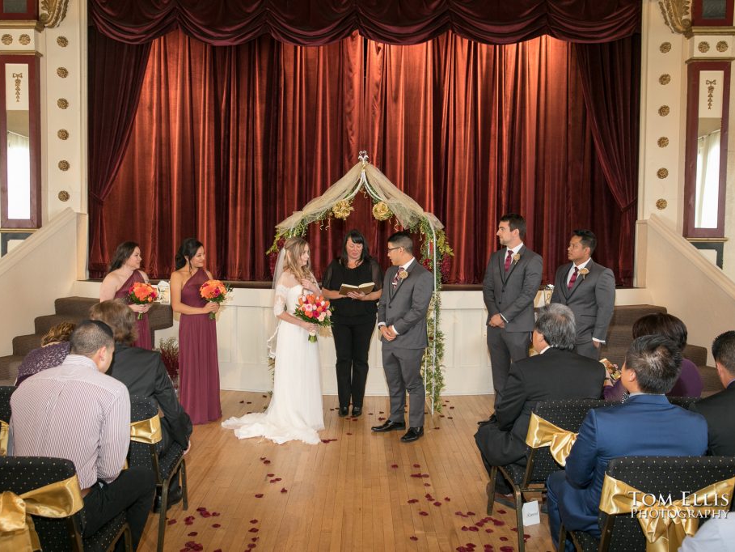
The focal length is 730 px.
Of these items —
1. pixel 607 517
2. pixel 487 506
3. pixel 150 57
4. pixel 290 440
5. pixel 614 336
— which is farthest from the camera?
pixel 150 57

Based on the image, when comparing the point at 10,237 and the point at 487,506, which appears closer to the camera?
the point at 487,506

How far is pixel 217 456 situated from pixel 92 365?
279 centimetres

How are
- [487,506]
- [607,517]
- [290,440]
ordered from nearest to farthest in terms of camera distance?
[607,517]
[487,506]
[290,440]

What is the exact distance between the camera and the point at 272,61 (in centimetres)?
1003

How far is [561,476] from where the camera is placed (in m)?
3.65

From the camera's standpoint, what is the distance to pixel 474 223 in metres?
10.1

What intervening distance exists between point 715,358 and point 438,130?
7.04 m

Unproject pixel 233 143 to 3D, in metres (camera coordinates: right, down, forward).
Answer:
(-1.86, -1.83, 10.09)

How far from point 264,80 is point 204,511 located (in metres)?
6.88

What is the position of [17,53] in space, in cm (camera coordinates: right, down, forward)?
(-419, -267, 867)

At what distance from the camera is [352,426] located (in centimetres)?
666

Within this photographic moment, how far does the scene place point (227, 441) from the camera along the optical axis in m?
6.15

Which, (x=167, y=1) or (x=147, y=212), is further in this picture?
(x=147, y=212)

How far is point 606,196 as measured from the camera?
9776 mm

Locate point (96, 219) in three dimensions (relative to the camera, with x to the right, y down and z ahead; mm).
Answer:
(-3511, -728, 9401)

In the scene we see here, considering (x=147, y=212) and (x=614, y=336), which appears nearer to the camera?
(x=614, y=336)

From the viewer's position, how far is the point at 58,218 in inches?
348

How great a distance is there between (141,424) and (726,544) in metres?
2.72

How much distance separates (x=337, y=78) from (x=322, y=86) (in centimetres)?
24

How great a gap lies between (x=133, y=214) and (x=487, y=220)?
492 cm

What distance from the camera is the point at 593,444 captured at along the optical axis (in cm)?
300

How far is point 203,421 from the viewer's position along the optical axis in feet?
21.9
